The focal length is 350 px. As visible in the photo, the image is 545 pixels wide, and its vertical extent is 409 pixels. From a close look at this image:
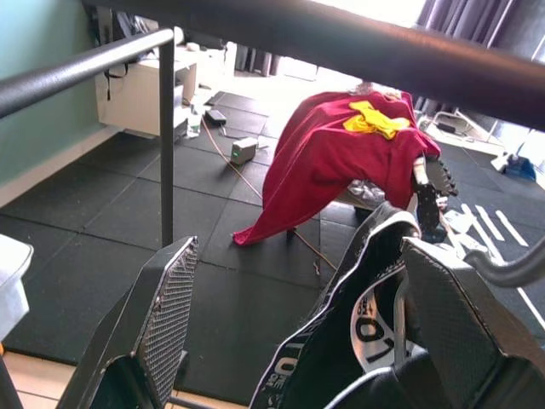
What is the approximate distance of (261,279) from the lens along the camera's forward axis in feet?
3.909

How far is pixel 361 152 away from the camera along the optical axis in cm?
120.7

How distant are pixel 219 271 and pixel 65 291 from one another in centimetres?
47.2

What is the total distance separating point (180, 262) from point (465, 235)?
1868 mm

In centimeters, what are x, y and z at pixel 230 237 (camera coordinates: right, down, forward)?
(-17.1, 14.8, 135.1)

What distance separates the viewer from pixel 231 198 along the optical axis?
1.578m

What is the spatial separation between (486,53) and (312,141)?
1.136 metres

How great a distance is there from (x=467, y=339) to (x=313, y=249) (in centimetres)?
131.1

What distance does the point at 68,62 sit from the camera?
0.911 ft

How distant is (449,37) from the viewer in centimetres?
9.7

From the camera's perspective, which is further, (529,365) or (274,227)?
(274,227)

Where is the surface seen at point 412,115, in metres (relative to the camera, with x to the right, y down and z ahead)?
(0.591, -0.358, 1.445)

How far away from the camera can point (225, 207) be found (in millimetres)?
1514

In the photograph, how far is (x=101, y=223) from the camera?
129.5cm

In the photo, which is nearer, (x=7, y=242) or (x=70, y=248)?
(x=7, y=242)

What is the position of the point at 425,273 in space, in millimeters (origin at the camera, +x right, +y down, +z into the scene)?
(41, 20, 92)

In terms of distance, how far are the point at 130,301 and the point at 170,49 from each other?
1.709ft

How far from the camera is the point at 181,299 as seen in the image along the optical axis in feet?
0.310

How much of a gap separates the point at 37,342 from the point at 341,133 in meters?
1.106

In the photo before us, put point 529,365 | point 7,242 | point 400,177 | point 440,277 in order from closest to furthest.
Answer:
point 529,365, point 440,277, point 7,242, point 400,177

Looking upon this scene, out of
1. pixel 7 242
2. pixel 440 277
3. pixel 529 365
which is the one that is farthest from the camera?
pixel 7 242

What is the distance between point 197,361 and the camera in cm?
91.2

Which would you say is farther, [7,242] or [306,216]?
[306,216]
